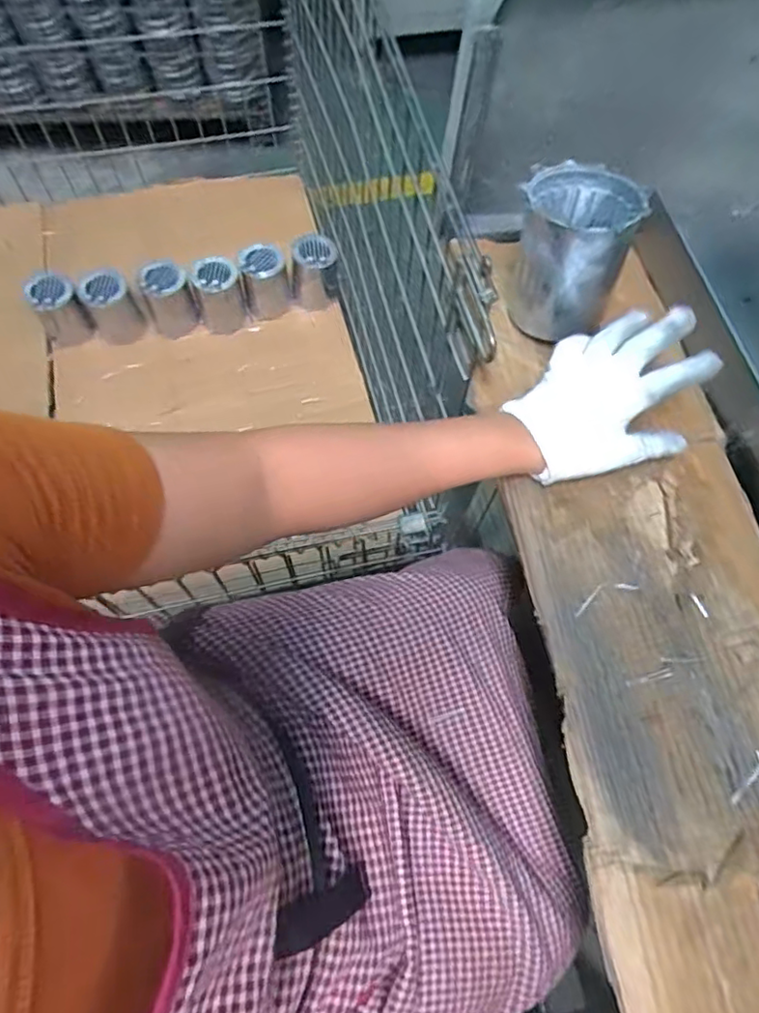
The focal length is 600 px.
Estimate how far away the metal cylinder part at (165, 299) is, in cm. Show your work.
Opposite edges: (155, 261), (182, 336)
Physical size ≈ 15.5 cm
Apparent size = √((182 - 155)² + (336 - 261)²) = 80 px
Distance from the camera = focal length · physical size / apparent size = 600 · 15.5 / 80 = 116.2 cm
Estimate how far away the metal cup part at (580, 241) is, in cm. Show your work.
Opposite edges: (567, 159), (567, 337)
Physical size ≈ 15.4 cm
Apparent size = 337 - 159 = 178 px
Distance from the camera = focal length · physical size / apparent size = 600 · 15.4 / 178 = 51.9 cm
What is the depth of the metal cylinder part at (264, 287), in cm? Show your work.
Opposite edges: (257, 244), (276, 318)
Physical size ≈ 15.3 cm
Apparent size = √((276 - 257)² + (318 - 244)²) = 76 px
Distance from the camera = focal length · physical size / apparent size = 600 · 15.3 / 76 = 120.8 cm
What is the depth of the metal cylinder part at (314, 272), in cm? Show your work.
Opposite edges: (313, 234), (317, 310)
Physical size ≈ 15.6 cm
Apparent size = √((317 - 313)² + (310 - 234)²) = 76 px
Distance from the camera = focal length · physical size / apparent size = 600 · 15.6 / 76 = 123.2 cm
